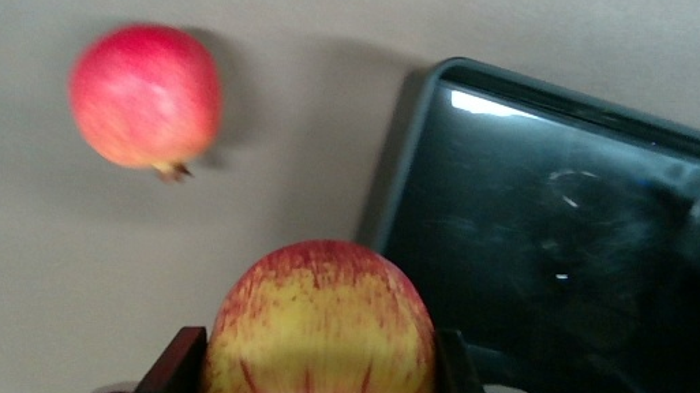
Question: If the arm slides the pomegranate at <146, 98> to the right in the image, does that move it away from or toward the apple at <317, 367>?
Answer: toward

Question: From the camera's view, which side of the pomegranate at <146, 98> should I push, left or right, to slide it away from the apple at <317, 367>?
Answer: right

Question: Which would a tape measure from the camera show a smaller reading for, the pomegranate at <146, 98> or the apple at <317, 367>?
Answer: the apple

Question: If the two objects were actually the same size, which would look smaller in the image, the pomegranate at <146, 98> or the apple at <317, 367>?
Answer: the pomegranate

